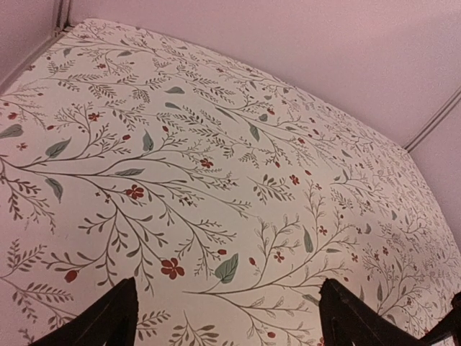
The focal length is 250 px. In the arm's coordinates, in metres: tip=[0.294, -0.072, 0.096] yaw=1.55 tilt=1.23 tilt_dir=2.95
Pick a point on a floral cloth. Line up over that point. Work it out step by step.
Floral cloth: pixel (162, 162)
Spot straight below the gripper: (173, 317)
Offset right in the picture ≈ -0.031 m
Offset up in the picture ≈ 0.145 m
Picture right, in the arm's axes = (cos(yaw), sin(yaw)) = (cos(1.55), sin(1.55)) = (0.021, 1.000)
Picture up, in the arm's axes = (-sin(yaw), cos(yaw)) = (-1.000, 0.021)
Move = offset right × picture right + offset up × picture up = -0.031 × (0.021, 1.000) + 0.145 × (-1.000, 0.021) = (-0.146, -0.028) m
Goal = tip + move = (0.294, -0.072) + (-0.146, -0.028) = (0.148, -0.100) m
Distance to move = √((-0.146)² + (-0.028)²) = 0.149 m
Lined up before the move (within 0.02 m)? 0.149 ≥ 0.02, so no
